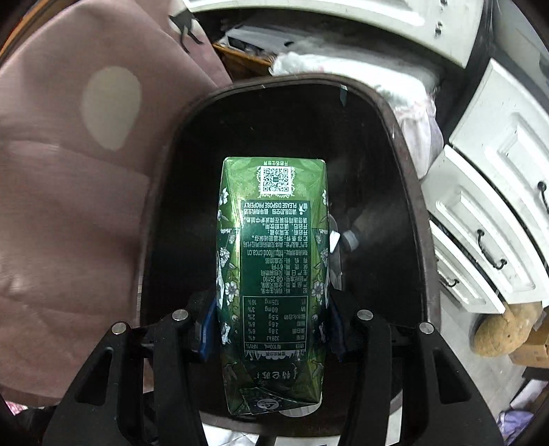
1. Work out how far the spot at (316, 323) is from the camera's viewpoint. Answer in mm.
77 mm
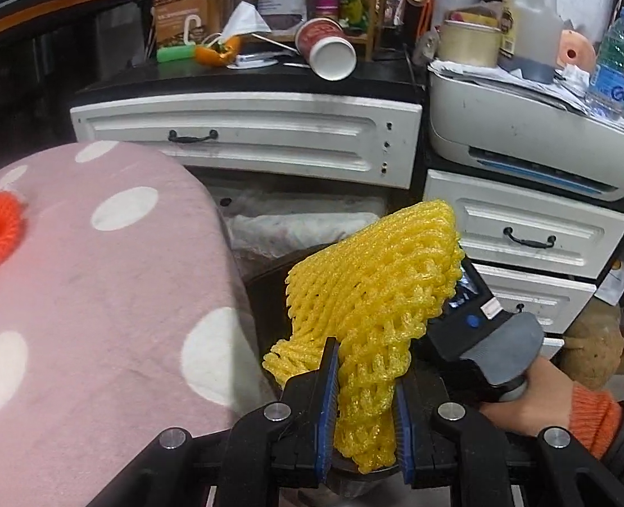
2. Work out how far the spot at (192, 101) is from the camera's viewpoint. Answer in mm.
541 mm
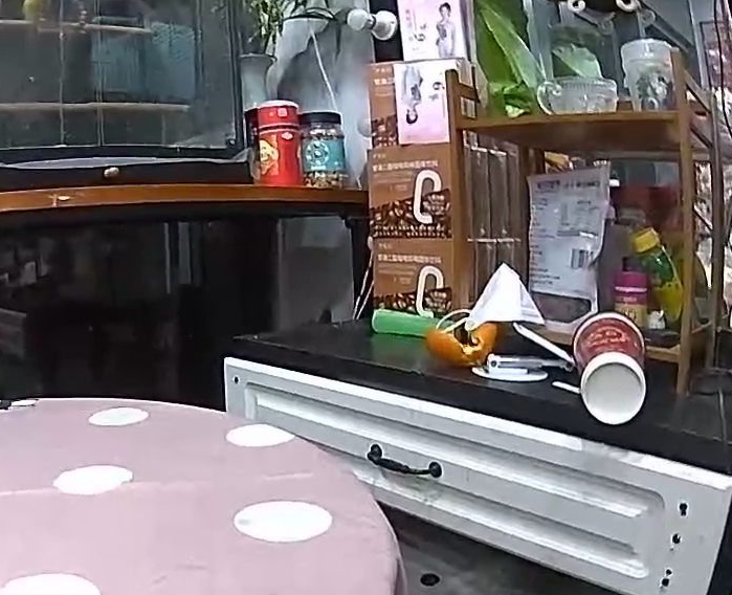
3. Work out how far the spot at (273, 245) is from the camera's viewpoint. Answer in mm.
1588 mm
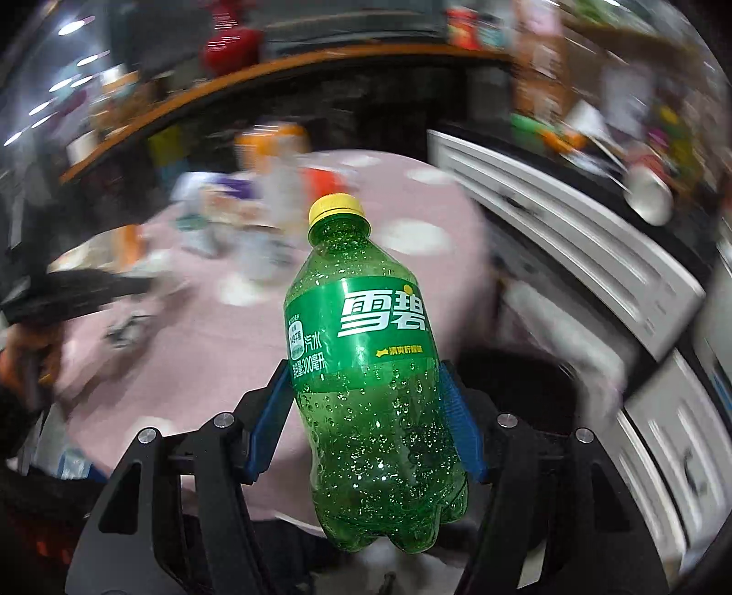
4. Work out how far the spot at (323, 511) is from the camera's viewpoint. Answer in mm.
89 mm
